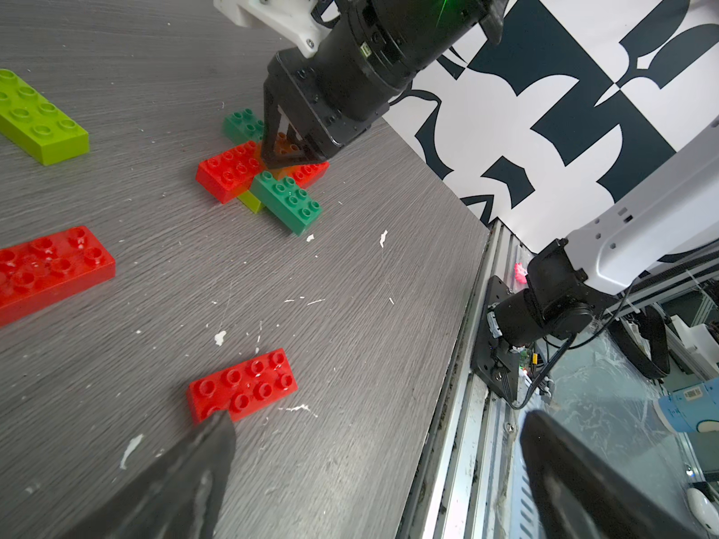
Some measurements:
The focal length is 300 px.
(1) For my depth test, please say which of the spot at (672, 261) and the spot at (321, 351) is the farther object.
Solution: The farther one is the spot at (672, 261).
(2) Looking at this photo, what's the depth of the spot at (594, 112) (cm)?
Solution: The depth is 52.0 centimeters.
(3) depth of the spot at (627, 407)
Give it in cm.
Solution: It's 56.3 centimeters away.
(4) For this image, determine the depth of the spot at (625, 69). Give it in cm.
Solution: I'd estimate 47.4 centimeters.
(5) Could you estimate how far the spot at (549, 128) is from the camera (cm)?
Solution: It's roughly 56.1 centimeters from the lens.
